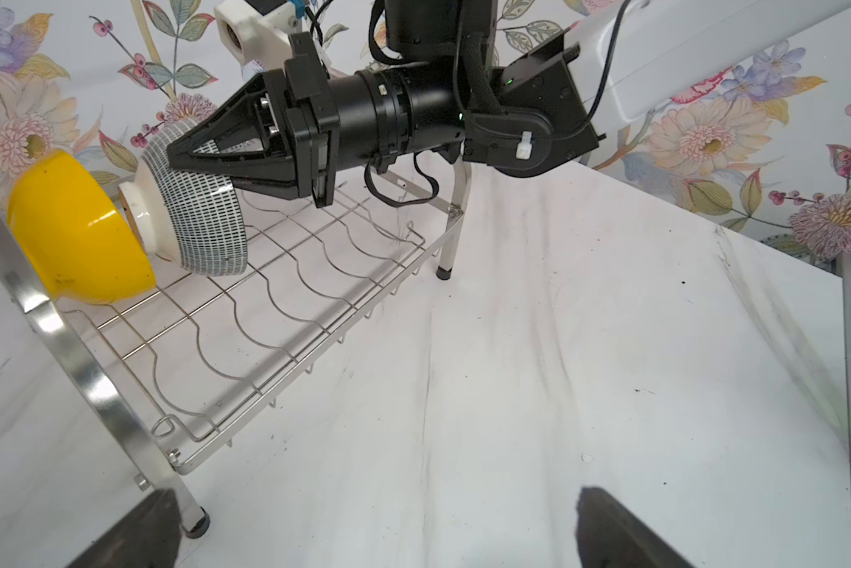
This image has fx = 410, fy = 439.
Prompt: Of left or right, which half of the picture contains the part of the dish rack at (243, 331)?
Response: Left

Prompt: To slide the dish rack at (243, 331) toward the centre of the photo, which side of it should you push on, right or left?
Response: Left

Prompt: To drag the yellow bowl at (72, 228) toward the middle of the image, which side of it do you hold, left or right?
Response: Right

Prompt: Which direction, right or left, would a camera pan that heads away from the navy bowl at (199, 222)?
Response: Right

